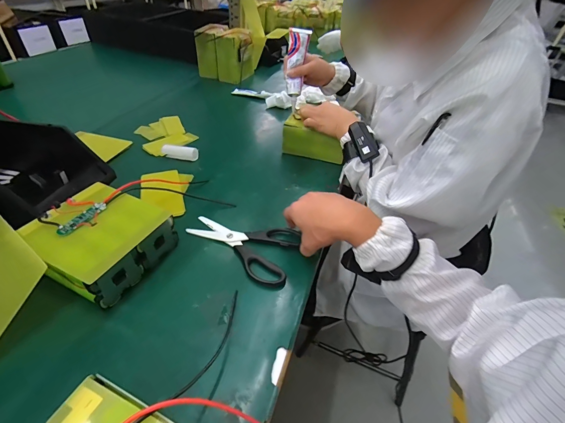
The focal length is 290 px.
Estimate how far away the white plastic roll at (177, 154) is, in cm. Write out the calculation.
Opposite edges: (161, 149), (198, 155)
True span across the view ≈ 8.4 cm
Span in the image = √((198 − 161)² + (155 − 149)²) = 37 px
Depth = focal length × true span ÷ span in the image = 290 × 8.4 ÷ 37 = 65.8 cm
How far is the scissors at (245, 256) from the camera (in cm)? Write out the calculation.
Opposite edges: (185, 230), (299, 246)
True span across the view ≈ 18.0 cm
Span in the image = √((299 − 185)² + (246 − 230)²) = 115 px
Depth = focal length × true span ÷ span in the image = 290 × 18.0 ÷ 115 = 45.4 cm
